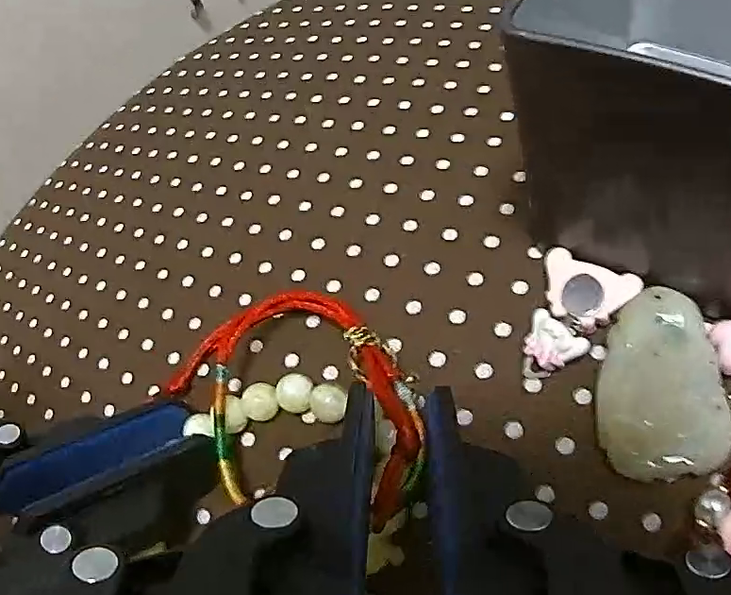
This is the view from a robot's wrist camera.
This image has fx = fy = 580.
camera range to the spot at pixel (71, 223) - 21 cm
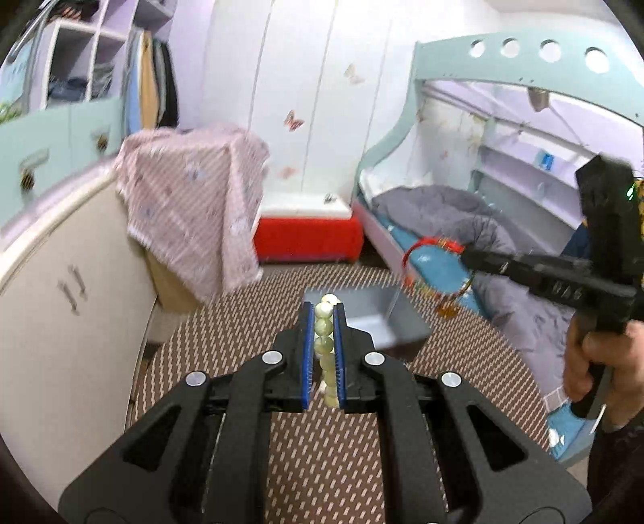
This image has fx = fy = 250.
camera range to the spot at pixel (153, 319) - 100 cm
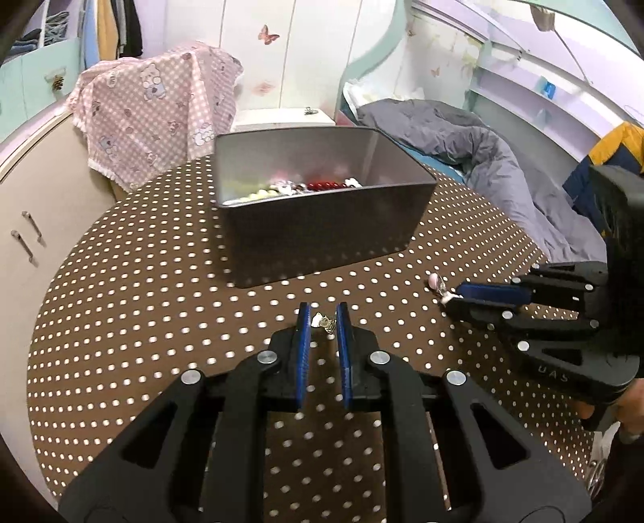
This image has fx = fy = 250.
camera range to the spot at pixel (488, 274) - 20 cm
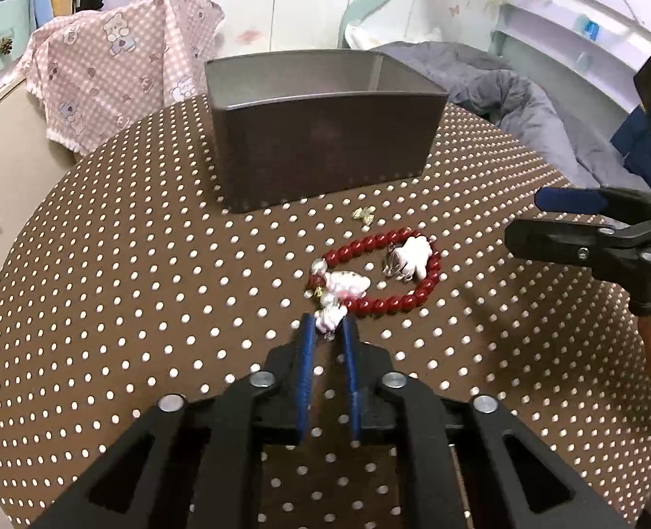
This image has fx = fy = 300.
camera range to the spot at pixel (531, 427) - 10 cm
